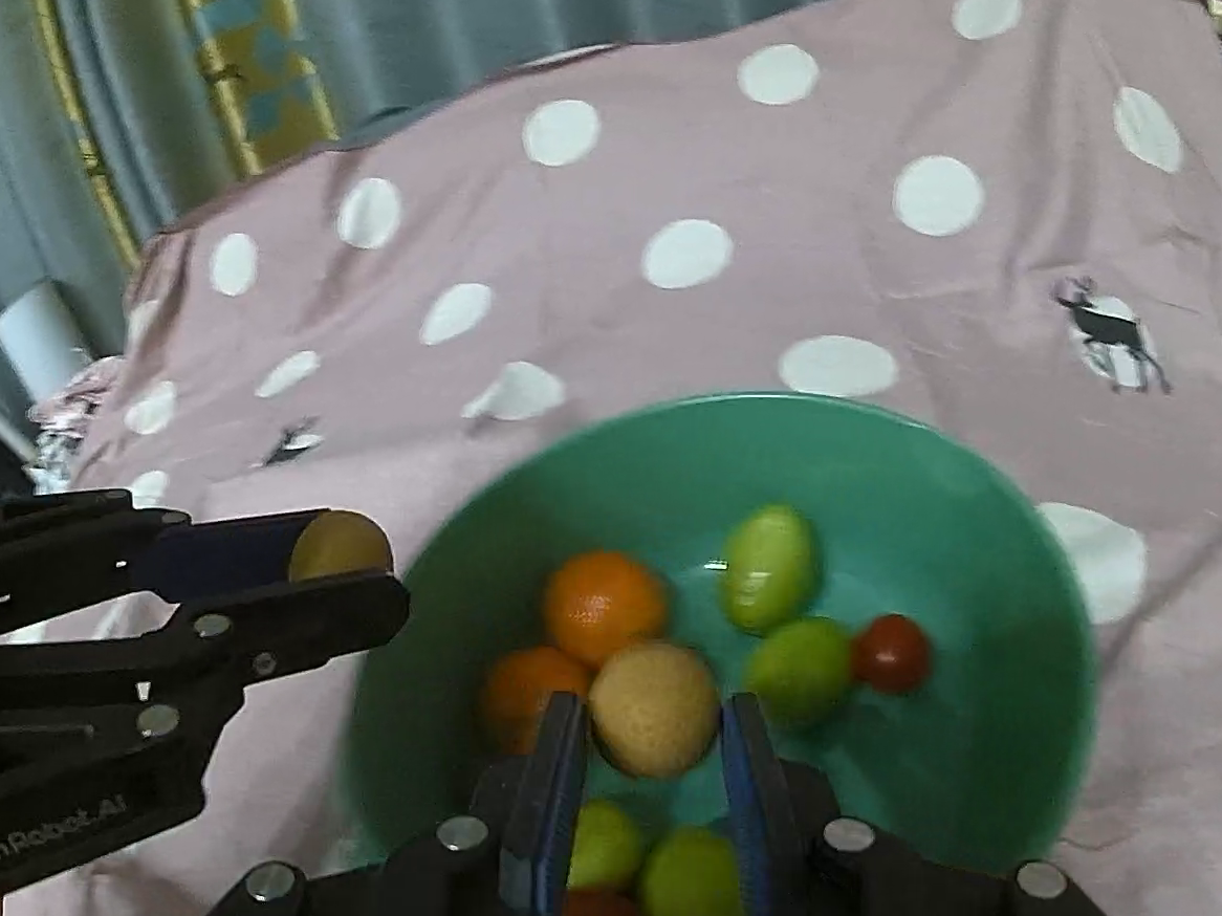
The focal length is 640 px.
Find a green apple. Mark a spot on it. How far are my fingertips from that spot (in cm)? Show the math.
Where the fingertips would meet: at (663, 726), depth ≈ 12.9 cm
Green apple: at (767, 582), depth ≈ 22.9 cm
Ahead = object depth − fingertip depth = 22.9 − 12.9 = 10.0 cm
Right of the fingertips ≈ 3.8 cm
Down from the fingertips ≈ -2.5 cm
Distance = √(ahead² + right² + down²) = √(10.0² + 3.8² + (-2.5)²) = 11.0 cm
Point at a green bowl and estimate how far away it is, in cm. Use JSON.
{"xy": [970, 766], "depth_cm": 17.7}
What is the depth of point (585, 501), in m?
0.242
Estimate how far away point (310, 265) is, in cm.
53.8
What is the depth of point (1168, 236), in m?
0.305
